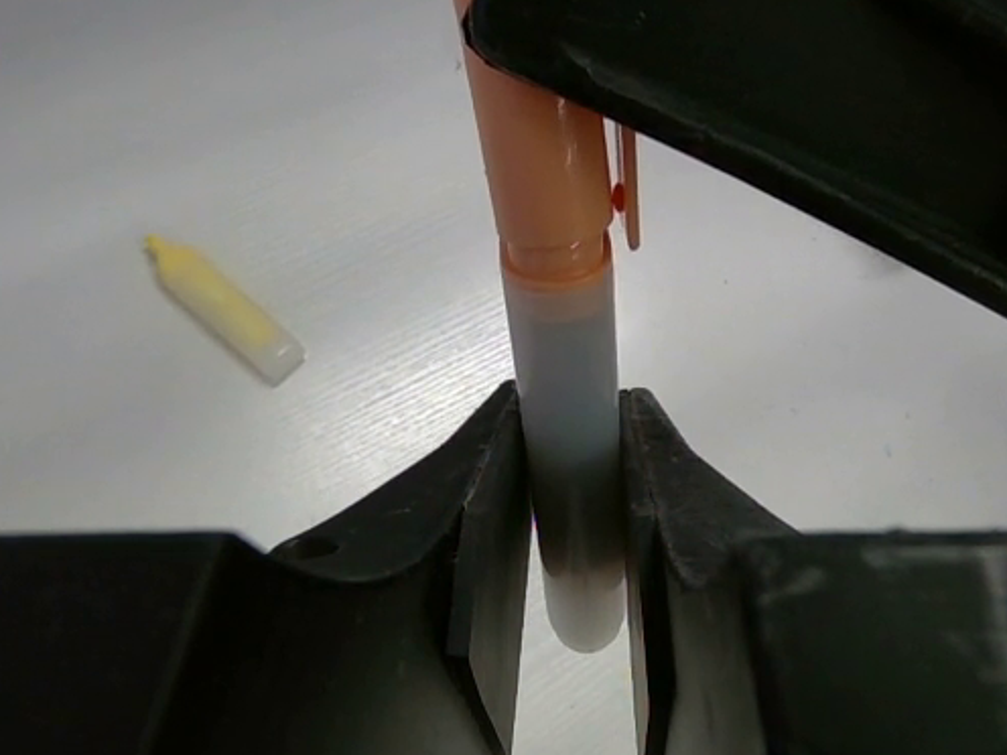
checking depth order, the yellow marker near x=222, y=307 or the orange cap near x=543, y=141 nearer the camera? the orange cap
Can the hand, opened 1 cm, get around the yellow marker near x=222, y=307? no
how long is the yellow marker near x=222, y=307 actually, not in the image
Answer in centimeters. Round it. 10 cm
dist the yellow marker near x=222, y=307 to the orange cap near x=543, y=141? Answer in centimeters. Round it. 36 cm
